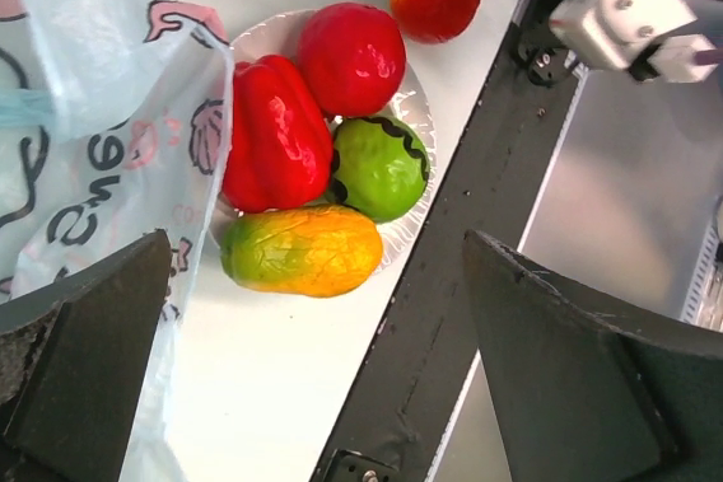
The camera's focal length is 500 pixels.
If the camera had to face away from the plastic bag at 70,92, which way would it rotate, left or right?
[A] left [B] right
B

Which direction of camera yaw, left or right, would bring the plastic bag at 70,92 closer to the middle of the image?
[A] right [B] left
B

